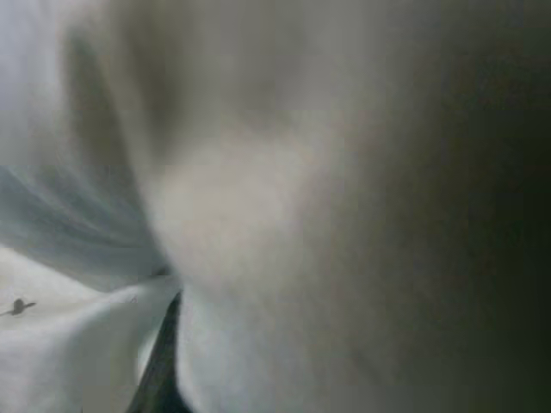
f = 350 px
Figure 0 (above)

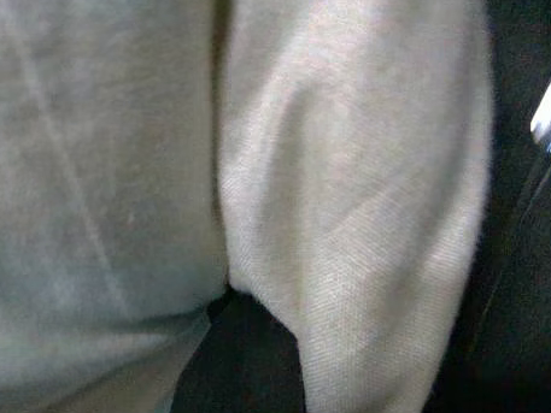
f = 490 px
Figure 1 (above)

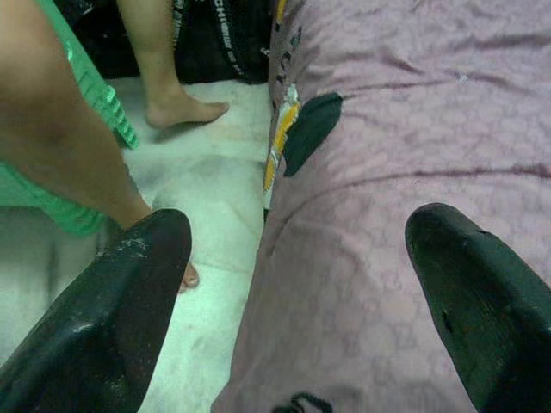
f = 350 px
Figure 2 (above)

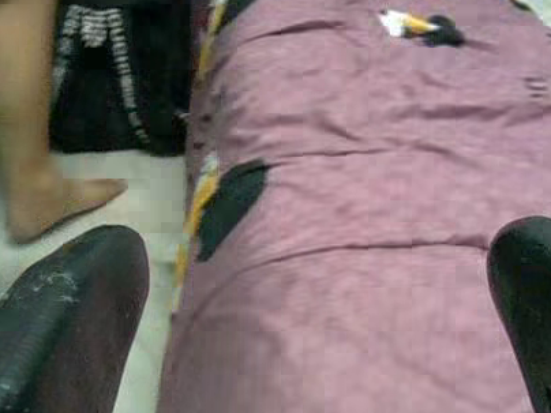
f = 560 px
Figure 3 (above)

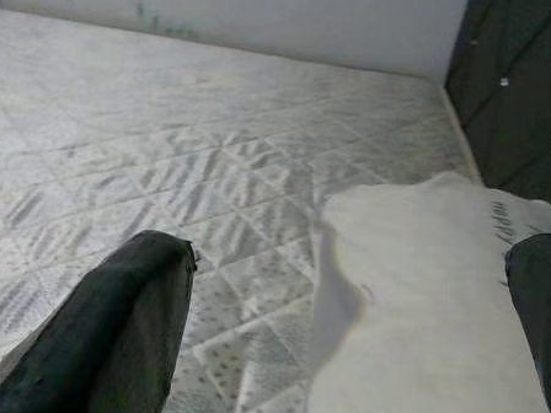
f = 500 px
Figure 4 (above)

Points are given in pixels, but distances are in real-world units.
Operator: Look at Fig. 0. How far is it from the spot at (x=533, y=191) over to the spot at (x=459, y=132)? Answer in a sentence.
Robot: The 3D distance between the spot at (x=533, y=191) and the spot at (x=459, y=132) comes to 0.7 in.
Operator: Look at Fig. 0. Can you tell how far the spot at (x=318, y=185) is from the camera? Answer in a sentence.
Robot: From where the picture was taken, the spot at (x=318, y=185) is about 3.5 in away.
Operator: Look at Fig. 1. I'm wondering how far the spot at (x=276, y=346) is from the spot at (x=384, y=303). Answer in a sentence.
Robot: The distance from the spot at (x=384, y=303) to the spot at (x=276, y=346) is 0.6 in.
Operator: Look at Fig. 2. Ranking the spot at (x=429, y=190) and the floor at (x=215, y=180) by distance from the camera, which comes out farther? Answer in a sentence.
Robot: Looking at the spot at (x=429, y=190) and the floor at (x=215, y=180), the one further back is the floor at (x=215, y=180).
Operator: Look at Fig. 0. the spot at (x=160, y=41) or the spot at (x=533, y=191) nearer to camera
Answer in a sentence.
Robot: Between the spot at (x=160, y=41) and the spot at (x=533, y=191), the one closer to the camera is the spot at (x=533, y=191).
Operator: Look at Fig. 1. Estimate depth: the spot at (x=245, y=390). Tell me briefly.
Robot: The spot at (x=245, y=390) is at a depth of 2.4 in.
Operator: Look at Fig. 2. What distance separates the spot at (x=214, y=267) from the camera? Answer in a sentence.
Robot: The distance from the camera to the spot at (x=214, y=267) is 28.5 in.
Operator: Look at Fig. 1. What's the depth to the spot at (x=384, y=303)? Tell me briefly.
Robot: The spot at (x=384, y=303) is at a depth of 2.5 in.
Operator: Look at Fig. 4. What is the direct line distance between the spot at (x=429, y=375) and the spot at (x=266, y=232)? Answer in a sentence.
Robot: In the real scene, the spot at (x=429, y=375) and the spot at (x=266, y=232) are separated by 15.8 in, point to point.
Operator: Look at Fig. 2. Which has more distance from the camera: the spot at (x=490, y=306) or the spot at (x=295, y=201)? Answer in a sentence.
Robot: Comparing how far the spot at (x=295, y=201) and the spot at (x=490, y=306) are from the camera, the farther is the spot at (x=295, y=201).
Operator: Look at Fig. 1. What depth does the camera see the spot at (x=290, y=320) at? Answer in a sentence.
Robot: The spot at (x=290, y=320) has a depth from the camera of 2.6 in.
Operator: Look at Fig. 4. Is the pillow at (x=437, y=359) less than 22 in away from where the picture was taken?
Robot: yep
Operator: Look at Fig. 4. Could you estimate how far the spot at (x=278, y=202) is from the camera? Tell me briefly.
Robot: The spot at (x=278, y=202) sits 31.5 in from the camera.
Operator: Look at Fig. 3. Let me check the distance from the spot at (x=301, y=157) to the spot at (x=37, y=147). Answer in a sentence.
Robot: The 3D distance between the spot at (x=301, y=157) and the spot at (x=37, y=147) comes to 22.7 in.
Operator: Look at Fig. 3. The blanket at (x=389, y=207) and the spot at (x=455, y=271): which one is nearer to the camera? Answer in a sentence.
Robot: Of the blanket at (x=389, y=207) and the spot at (x=455, y=271), the shallower in depth is the spot at (x=455, y=271).
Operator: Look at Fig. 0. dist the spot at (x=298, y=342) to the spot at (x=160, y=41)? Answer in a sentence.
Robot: The spot at (x=298, y=342) and the spot at (x=160, y=41) sit about 3.4 in from each other.
